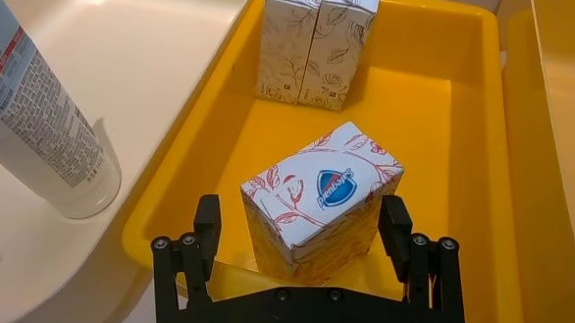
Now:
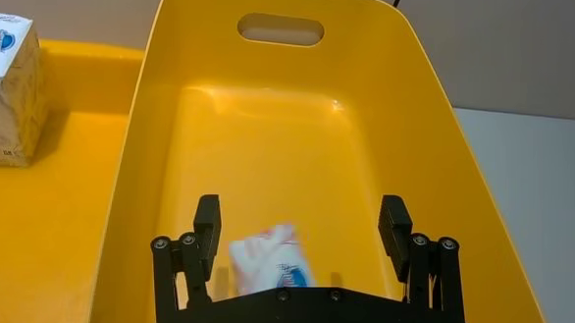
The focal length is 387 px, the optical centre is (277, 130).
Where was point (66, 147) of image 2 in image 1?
[370, 99]
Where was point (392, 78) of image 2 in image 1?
out of view
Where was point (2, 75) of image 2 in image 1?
[375, 11]
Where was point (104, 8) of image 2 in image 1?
out of view
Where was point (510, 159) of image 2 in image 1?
out of view
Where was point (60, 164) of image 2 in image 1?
[366, 114]
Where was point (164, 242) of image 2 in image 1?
on the gripper
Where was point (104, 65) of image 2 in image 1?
[430, 18]
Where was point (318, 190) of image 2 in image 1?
out of view
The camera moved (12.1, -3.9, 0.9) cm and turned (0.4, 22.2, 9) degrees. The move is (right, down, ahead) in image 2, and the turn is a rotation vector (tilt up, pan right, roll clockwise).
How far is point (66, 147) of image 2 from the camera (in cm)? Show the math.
Match in image 1: (370, 99)
Lens distortion: small
Corrected for the turn = (370, 99) rotated by (-0.4, -22.2, -9) degrees = (213, 100)
Shift in x = 213 − 66 = 147 px
Pixels from centre = 213 − 277 = -64 px
Depth = (focal length × move right − pixels from centre × move ahead) ÷ shift = (387 × 12.1 − (-64) × 0.9) ÷ 147 = (4682.7 − (-57.6)) ÷ 147 = 4740.3 ÷ 147 = 32.2 cm
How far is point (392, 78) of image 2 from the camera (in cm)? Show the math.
Match in image 1: out of view, so can't triangulate
Estimated depth ≈ 34.1 cm
